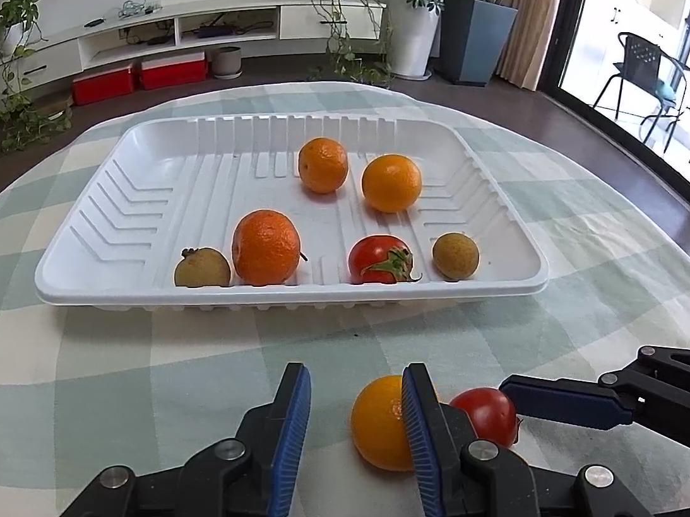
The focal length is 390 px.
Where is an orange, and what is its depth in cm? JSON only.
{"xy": [266, 241], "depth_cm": 18.0}
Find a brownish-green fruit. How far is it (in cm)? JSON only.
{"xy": [456, 253], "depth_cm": 20.8}
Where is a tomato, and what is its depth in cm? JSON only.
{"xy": [491, 412], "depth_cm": 13.8}
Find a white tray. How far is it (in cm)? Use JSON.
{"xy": [178, 181], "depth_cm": 26.5}
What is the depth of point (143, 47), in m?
1.49
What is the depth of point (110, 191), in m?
0.22
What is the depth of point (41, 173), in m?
0.26
